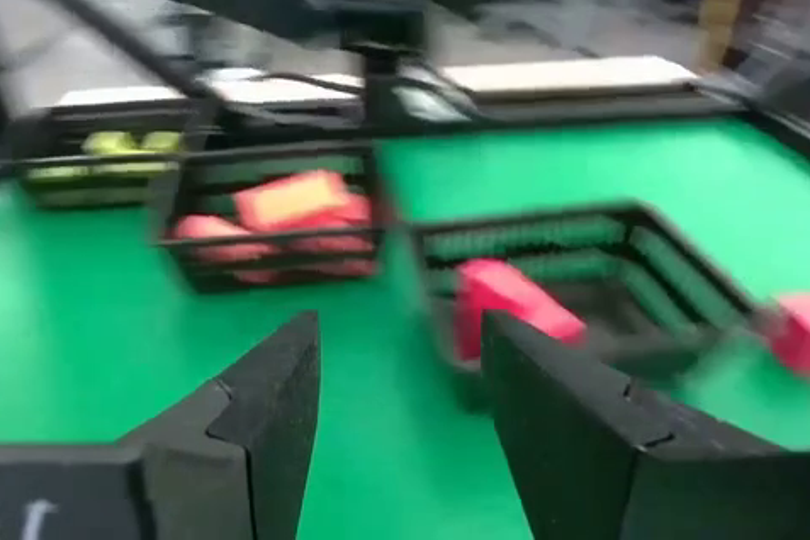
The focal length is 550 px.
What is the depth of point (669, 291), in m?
0.299
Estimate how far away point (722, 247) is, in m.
0.365
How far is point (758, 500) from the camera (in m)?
0.043
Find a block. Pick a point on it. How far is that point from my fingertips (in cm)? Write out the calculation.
Where the fingertips would meet: pixel (400, 331), depth ≈ 10.9 cm
Block: pixel (301, 199), depth ≈ 35.2 cm
Ahead = object depth - fingertip depth = 35.2 - 10.9 = 24.3 cm
Right of the fingertips ≈ -3.9 cm
Down from the fingertips ≈ -4.3 cm
Distance = √(ahead² + right² + down²) = √(24.3² + (-3.9)² + (-4.3)²) = 25.0 cm
